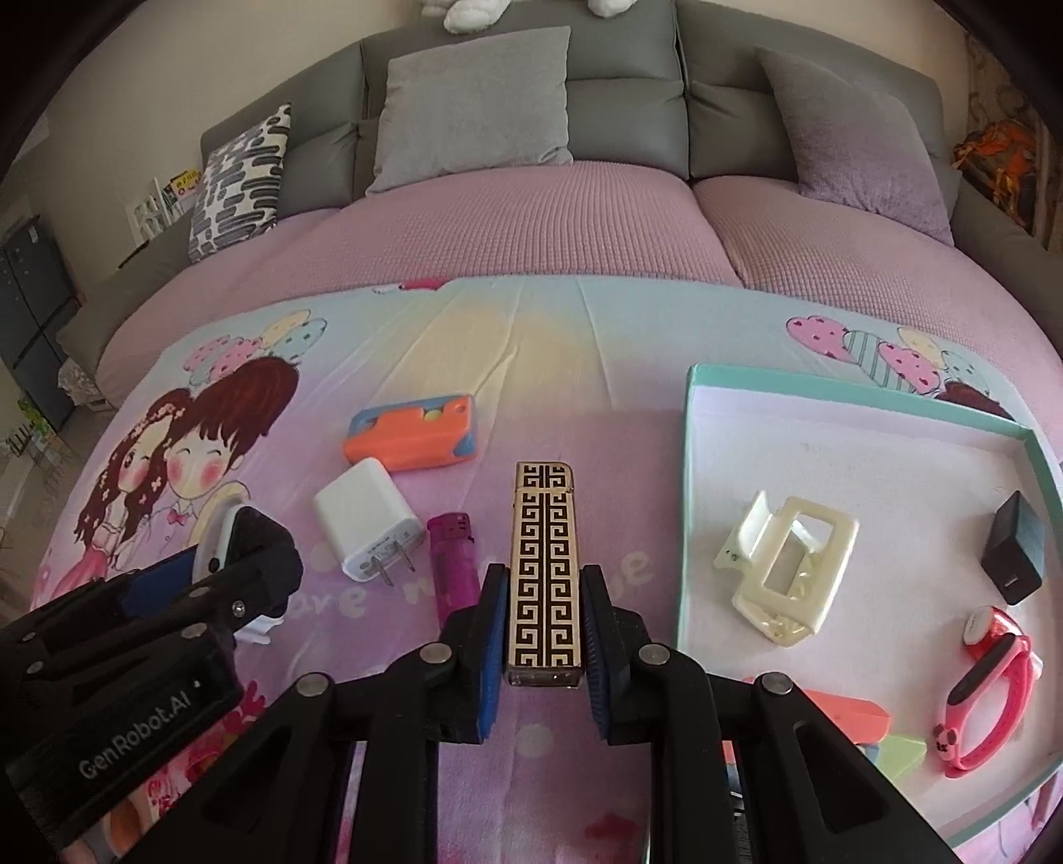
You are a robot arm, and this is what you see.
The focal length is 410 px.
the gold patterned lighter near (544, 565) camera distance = 0.12 m
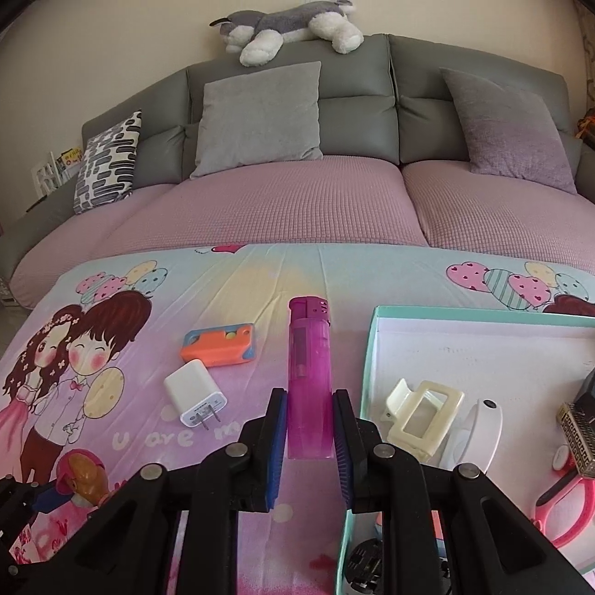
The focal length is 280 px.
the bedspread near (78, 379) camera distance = 0.26 m
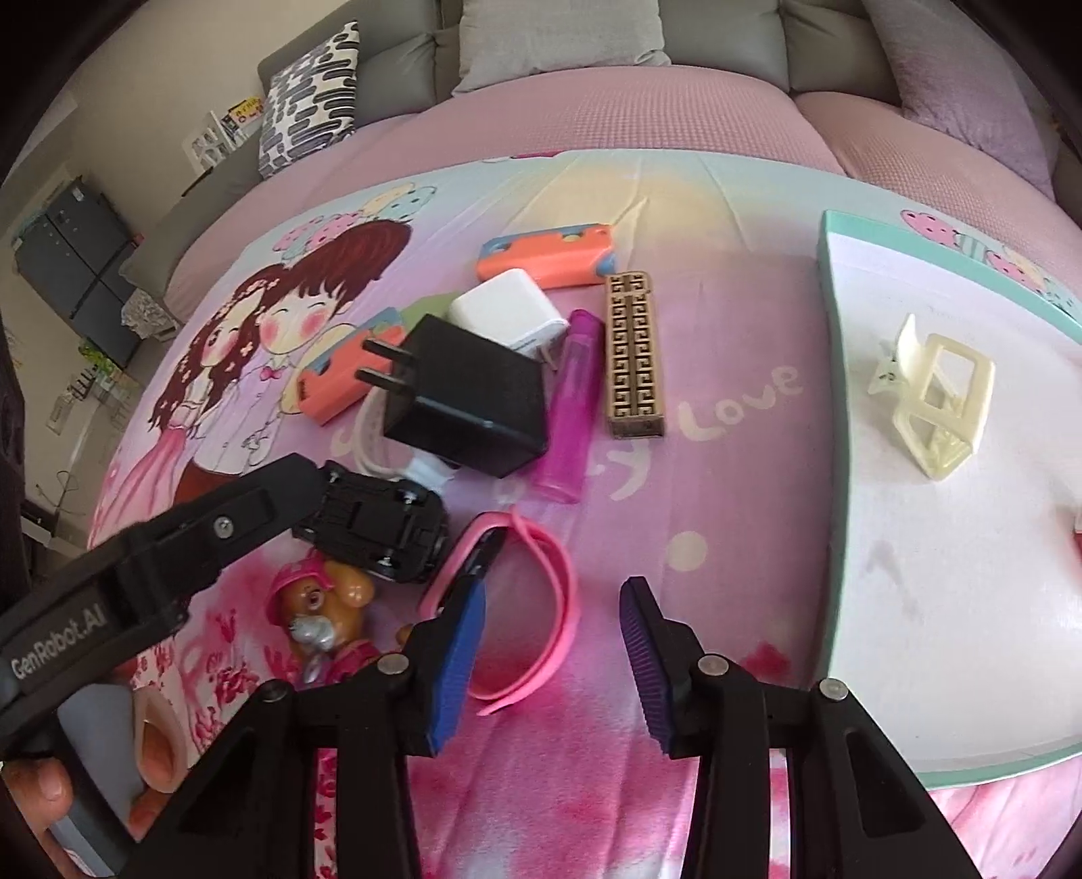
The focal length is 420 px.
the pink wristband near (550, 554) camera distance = 0.14 m
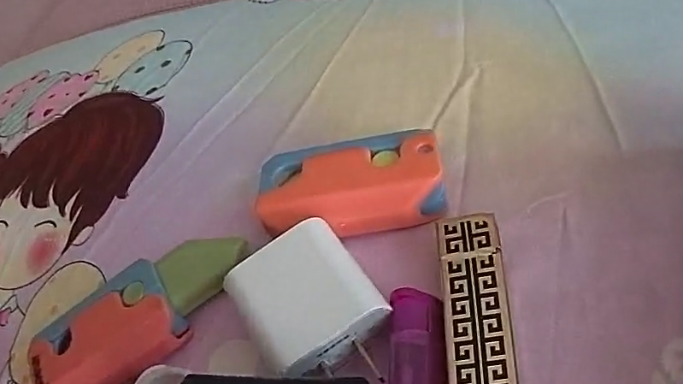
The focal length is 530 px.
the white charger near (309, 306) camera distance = 0.16 m
